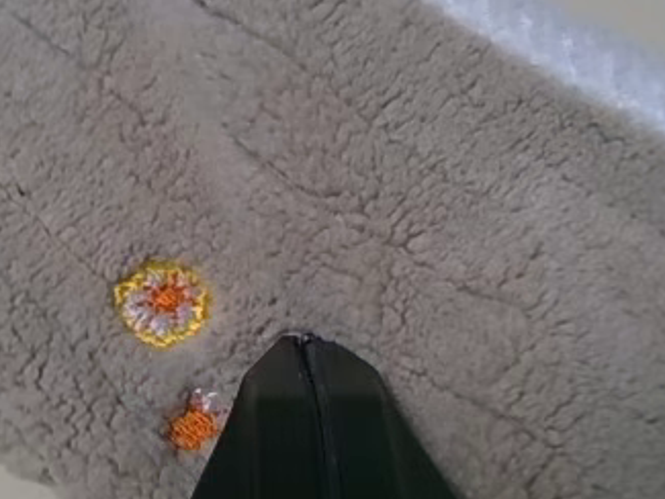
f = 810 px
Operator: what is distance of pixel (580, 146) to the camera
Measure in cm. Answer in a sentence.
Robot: Measured from the camera, pixel (580, 146) is 14.5 cm away.
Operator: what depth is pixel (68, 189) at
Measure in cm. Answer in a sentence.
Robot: The photo places pixel (68, 189) at a depth of 14.2 cm.
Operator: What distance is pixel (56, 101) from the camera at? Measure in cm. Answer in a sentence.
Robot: The depth of pixel (56, 101) is 14.7 cm.
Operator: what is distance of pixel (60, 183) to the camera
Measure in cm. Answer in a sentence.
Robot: Pixel (60, 183) is at a depth of 14.3 cm.
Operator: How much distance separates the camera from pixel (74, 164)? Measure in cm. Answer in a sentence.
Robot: Looking through the camera, pixel (74, 164) is about 14.4 cm away.
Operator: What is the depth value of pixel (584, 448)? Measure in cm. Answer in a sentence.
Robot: The photo places pixel (584, 448) at a depth of 13.0 cm.
